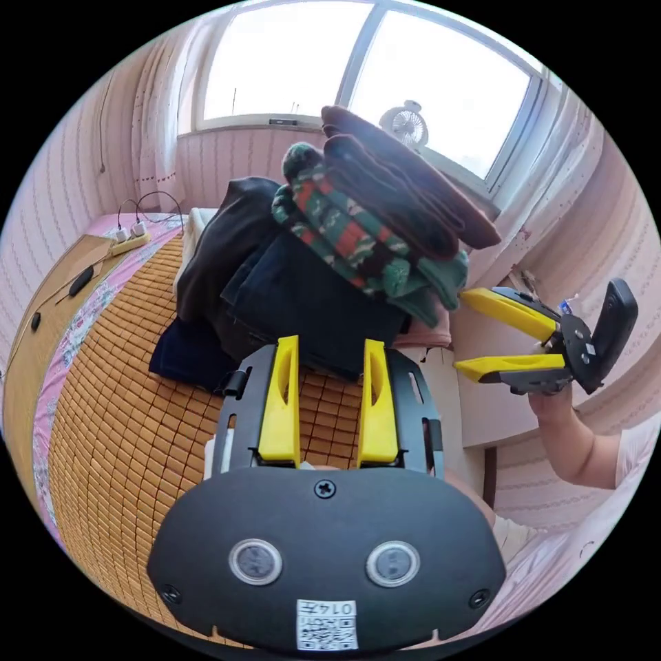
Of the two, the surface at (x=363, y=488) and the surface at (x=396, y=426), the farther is the surface at (x=396, y=426).
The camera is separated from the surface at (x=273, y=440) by 6.4cm.
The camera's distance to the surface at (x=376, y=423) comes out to 7.2cm.
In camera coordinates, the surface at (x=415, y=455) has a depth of 6.0cm.
